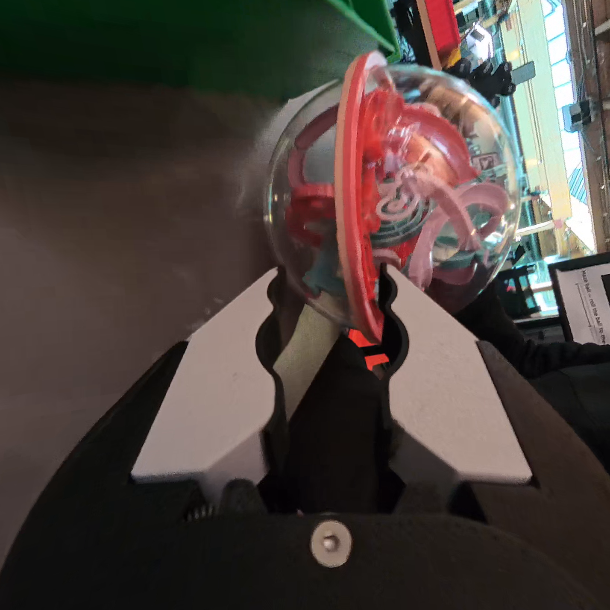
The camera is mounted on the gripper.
camera-to-spot at pixel (x=503, y=296) distance	236.6 cm
the spot at pixel (x=127, y=95) behind the spot at pixel (x=347, y=80) (depth)	2.8 cm
the spot at pixel (x=161, y=222) vs the spot at pixel (x=385, y=22) closest	the spot at pixel (x=161, y=222)
the spot at pixel (x=204, y=471) z distance from camera	6.4 cm
measured depth of the spot at pixel (x=593, y=449)	26.6 cm
the spot at pixel (x=385, y=22) ↔ the spot at pixel (x=161, y=222) distance	25.1 cm
